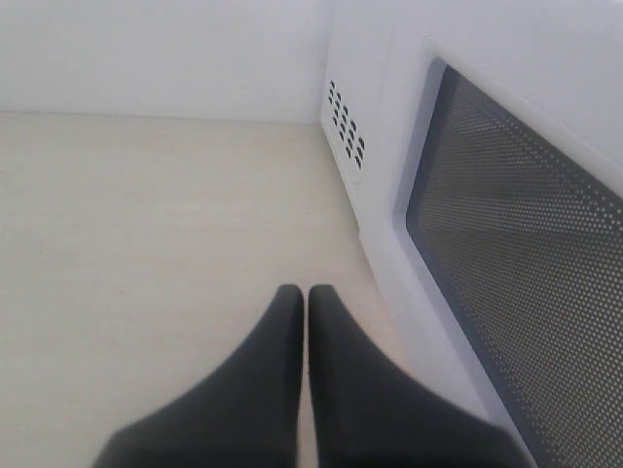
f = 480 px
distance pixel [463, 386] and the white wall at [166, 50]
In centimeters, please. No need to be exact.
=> around 49 cm
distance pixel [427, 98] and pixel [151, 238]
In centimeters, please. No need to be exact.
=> around 26 cm
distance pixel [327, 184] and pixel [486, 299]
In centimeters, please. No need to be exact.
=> around 30 cm
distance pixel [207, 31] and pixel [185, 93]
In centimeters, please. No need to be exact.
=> around 8 cm
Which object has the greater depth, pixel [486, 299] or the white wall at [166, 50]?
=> the white wall at [166, 50]
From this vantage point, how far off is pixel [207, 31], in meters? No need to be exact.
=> around 0.56 m
